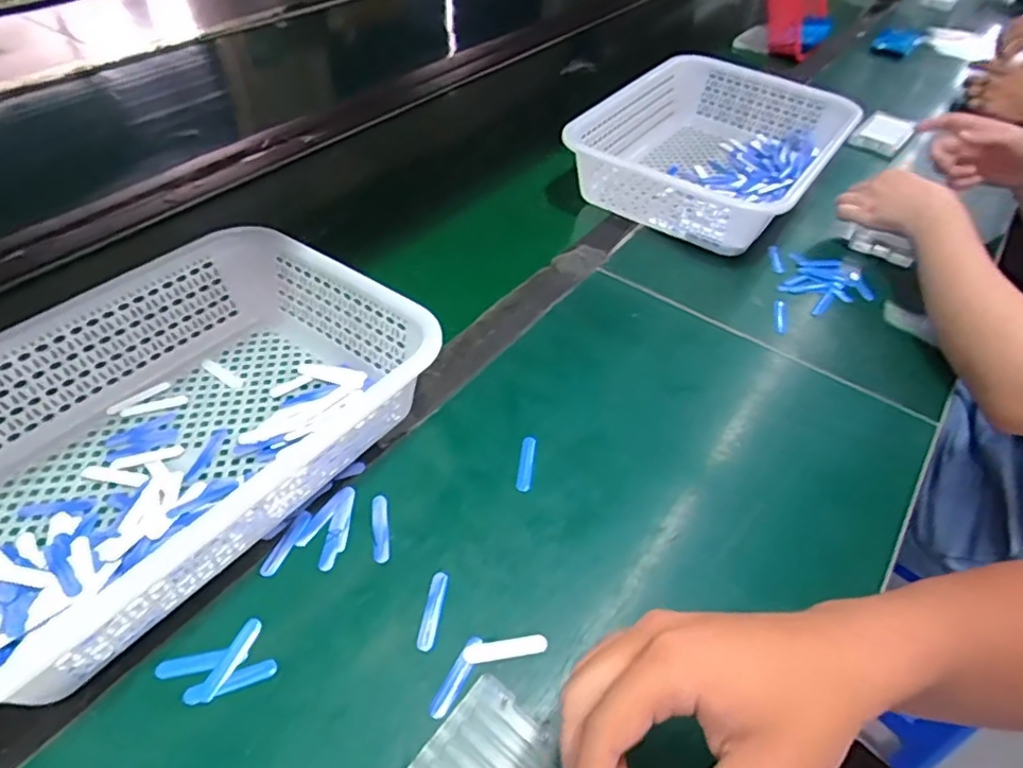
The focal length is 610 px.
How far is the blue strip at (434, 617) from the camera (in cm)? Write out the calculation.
Opposite edges: (442, 571), (423, 652)
Real span ~ 5.3 cm
Span in the image = sqrt((442 - 423)**2 + (652 - 571)**2) = 83 px
Depth = focal length * real span / span in the image = 610 * 5.3 / 83 = 39.0 cm
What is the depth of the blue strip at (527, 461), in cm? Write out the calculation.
Opposite edges: (530, 436), (522, 492)
Real span ~ 4.5 cm
Span in the image = sqrt((530 - 522)**2 + (492 - 436)**2) = 57 px
Depth = focal length * real span / span in the image = 610 * 4.5 / 57 = 48.2 cm
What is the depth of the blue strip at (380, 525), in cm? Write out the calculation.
Opposite edges: (378, 495), (382, 564)
Real span ~ 4.9 cm
Span in the image = sqrt((382 - 378)**2 + (564 - 495)**2) = 69 px
Depth = focal length * real span / span in the image = 610 * 4.9 / 69 = 43.3 cm
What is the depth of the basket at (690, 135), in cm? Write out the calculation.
Opposite edges: (575, 118), (798, 203)
Real span ~ 31.1 cm
Span in the image = sqrt((798 - 575)**2 + (203 - 118)**2) = 239 px
Depth = focal length * real span / span in the image = 610 * 31.1 / 239 = 79.4 cm
